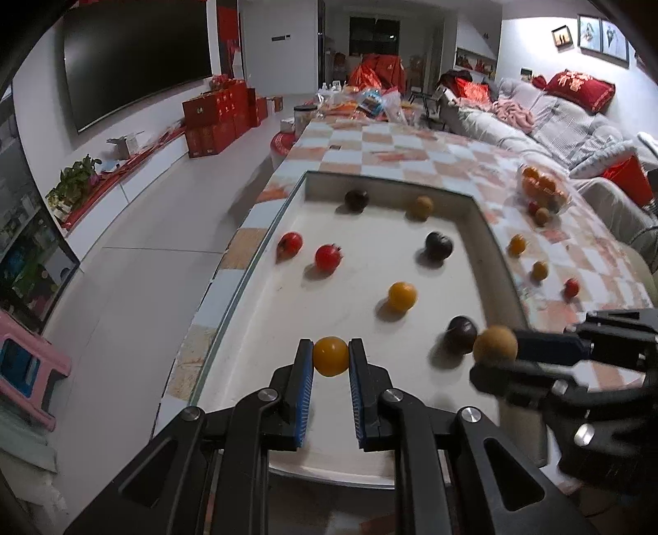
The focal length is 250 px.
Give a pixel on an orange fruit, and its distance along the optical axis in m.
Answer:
(331, 356), 0.112 m

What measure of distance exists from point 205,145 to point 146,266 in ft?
4.51

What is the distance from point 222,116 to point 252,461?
2.39 meters

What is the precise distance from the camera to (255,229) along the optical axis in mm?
264

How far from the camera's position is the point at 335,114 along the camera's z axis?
851mm

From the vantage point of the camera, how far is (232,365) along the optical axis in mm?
156

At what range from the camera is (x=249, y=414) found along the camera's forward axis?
0.224 ft

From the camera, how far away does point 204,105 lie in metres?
1.53

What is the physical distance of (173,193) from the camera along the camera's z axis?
1.43 metres

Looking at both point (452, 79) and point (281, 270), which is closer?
point (281, 270)

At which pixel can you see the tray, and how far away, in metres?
[479,218], 0.242 metres

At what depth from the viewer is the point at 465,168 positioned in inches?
15.87

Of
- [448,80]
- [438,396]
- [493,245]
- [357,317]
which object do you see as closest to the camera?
[438,396]

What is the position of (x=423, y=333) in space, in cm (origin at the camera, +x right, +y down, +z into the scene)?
(6.8, 3.9, 17.8)

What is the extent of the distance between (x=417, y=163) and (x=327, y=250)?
302 millimetres

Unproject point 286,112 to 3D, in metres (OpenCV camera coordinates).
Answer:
(-0.608, -2.244, 2.806)

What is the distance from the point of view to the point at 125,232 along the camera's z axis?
117.1 cm

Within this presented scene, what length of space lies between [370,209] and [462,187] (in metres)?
0.19

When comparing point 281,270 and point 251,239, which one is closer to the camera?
point 281,270
